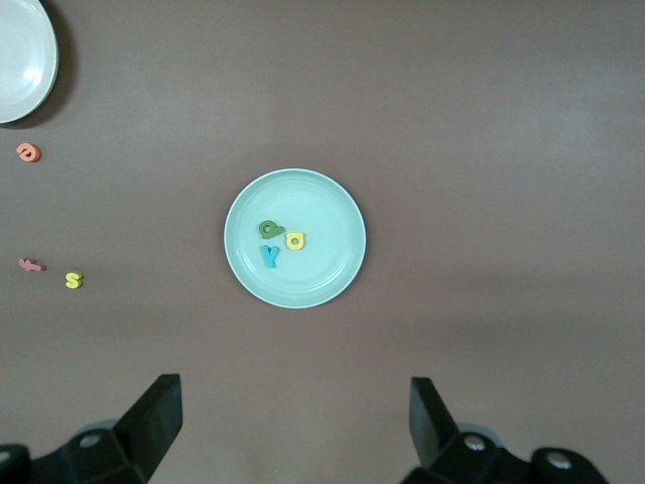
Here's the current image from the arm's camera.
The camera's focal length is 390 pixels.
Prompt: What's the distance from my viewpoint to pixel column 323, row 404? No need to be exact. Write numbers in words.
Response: twenty-four inches

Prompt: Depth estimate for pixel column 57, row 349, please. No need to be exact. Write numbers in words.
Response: twenty-four inches

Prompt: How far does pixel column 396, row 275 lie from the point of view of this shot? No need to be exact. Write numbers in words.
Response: twenty-three inches

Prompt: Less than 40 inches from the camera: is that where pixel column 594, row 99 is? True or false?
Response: true

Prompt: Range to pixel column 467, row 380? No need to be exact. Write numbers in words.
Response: twenty-four inches

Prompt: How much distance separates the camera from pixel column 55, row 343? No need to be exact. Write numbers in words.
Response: twenty-four inches

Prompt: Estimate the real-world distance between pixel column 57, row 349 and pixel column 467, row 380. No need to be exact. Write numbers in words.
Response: twenty-five inches

